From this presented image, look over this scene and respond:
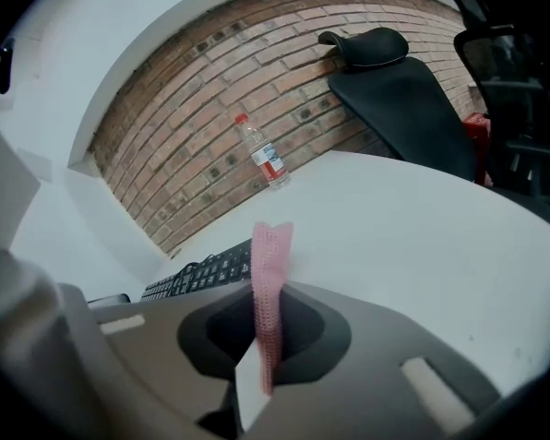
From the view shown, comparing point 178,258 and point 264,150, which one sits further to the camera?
point 178,258

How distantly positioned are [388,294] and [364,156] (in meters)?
0.29

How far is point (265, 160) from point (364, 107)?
262 mm

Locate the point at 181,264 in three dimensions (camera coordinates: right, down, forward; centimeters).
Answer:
(-28.7, 14.0, 37.2)

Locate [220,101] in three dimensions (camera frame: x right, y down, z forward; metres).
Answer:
(-0.173, -0.376, 0.341)

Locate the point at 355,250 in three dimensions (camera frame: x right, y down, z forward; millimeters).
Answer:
(78, 30, 125)

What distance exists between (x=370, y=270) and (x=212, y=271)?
0.19 metres

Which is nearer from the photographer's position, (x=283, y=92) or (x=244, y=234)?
(x=244, y=234)

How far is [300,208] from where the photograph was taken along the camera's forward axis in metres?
0.25

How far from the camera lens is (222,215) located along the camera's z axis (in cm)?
52.4

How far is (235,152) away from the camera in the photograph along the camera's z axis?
424 mm

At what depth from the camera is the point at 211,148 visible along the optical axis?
41.1 cm

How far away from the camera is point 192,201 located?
49.3 cm

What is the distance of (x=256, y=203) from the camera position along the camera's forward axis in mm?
412

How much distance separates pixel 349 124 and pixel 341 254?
48.8 centimetres

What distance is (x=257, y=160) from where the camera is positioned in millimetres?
342

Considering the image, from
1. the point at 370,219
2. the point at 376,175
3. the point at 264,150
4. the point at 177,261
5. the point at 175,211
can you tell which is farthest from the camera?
the point at 175,211

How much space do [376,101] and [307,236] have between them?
1.114 feet

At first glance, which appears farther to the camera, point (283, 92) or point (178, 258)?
point (178, 258)

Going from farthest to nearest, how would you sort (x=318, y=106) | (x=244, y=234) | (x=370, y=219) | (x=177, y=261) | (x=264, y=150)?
1. (x=177, y=261)
2. (x=318, y=106)
3. (x=264, y=150)
4. (x=244, y=234)
5. (x=370, y=219)

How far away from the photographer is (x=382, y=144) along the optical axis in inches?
16.66

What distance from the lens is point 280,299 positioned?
90mm

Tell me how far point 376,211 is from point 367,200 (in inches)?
1.07
